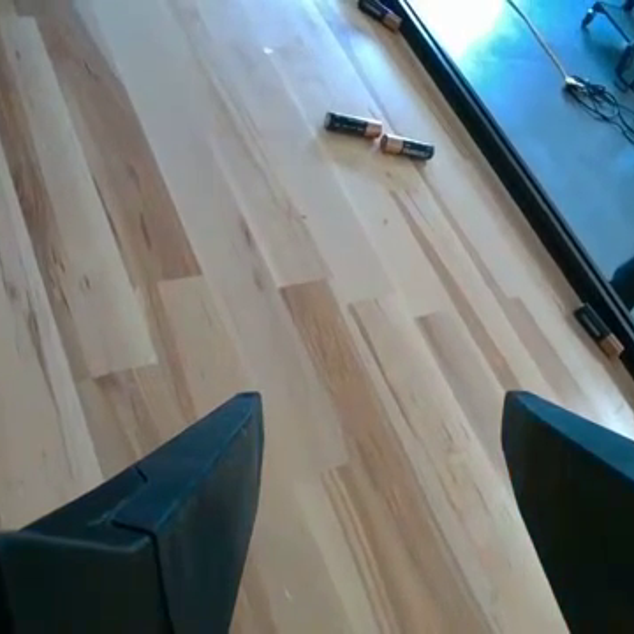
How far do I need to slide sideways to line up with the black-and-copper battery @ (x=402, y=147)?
right by 4.4 centimetres

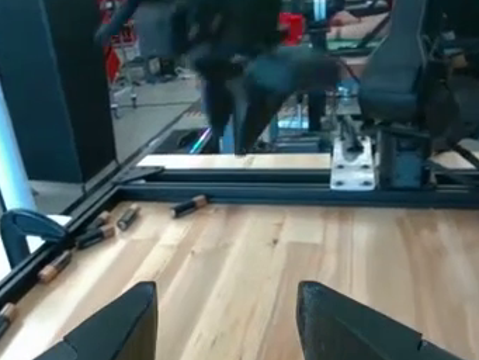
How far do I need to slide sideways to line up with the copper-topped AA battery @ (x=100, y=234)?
left by 11.9 centimetres

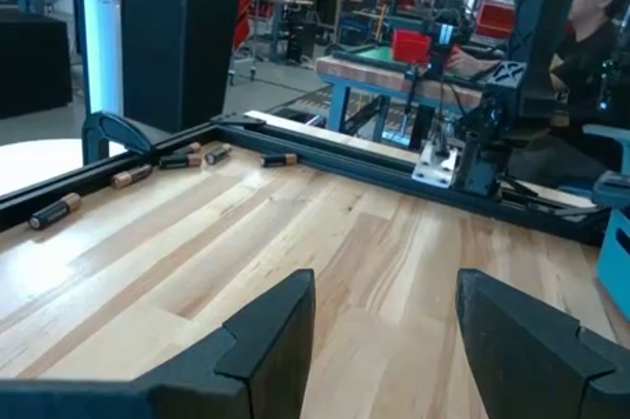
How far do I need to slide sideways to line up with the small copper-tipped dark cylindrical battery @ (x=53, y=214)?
left by 26.2 centimetres

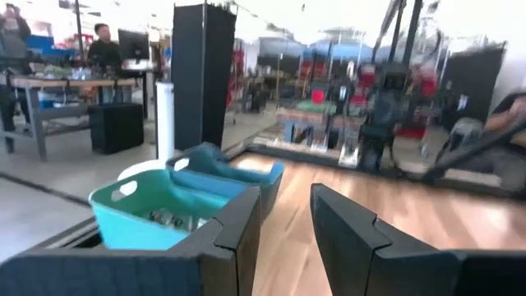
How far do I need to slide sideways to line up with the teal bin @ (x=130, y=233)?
left by 16.9 centimetres

